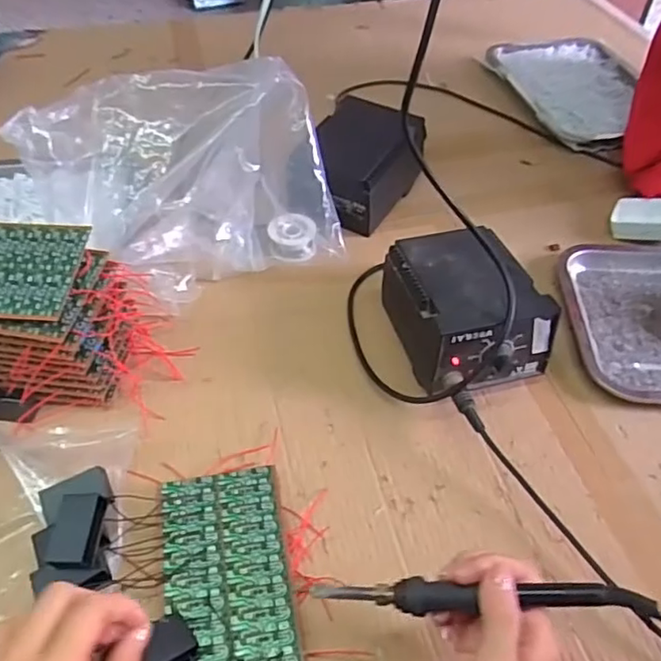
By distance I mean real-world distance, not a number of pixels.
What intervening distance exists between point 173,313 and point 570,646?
0.46 m

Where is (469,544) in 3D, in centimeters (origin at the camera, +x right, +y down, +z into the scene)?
(10.7, 16.5, 46.2)

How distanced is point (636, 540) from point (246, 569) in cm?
30.3

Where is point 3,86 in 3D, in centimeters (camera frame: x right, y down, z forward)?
(-51.4, -38.3, 94.3)

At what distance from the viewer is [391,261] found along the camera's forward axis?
58.2cm

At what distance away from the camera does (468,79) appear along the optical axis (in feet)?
3.19

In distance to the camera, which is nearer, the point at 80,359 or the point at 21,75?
the point at 80,359

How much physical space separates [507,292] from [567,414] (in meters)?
0.13

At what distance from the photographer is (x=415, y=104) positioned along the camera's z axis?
0.93 m

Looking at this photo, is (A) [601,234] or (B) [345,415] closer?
(B) [345,415]

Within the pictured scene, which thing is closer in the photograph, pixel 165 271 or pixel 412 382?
pixel 412 382

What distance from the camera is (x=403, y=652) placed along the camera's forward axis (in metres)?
0.41

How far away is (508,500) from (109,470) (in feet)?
1.06

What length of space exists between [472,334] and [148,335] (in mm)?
308

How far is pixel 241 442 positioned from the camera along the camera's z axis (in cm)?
52.2

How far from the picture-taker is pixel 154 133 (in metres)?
0.60

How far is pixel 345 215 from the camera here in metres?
0.70

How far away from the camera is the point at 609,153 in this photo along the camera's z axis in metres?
0.82

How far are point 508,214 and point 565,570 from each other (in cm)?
44.2

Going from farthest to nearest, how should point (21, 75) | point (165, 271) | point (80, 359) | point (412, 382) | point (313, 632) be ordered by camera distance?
1. point (21, 75)
2. point (165, 271)
3. point (412, 382)
4. point (80, 359)
5. point (313, 632)

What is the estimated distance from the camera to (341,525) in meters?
0.47

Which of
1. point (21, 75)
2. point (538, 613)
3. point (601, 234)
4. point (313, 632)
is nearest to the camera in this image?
point (538, 613)

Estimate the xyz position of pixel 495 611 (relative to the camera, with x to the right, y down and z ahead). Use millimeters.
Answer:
(94, 159, 340)
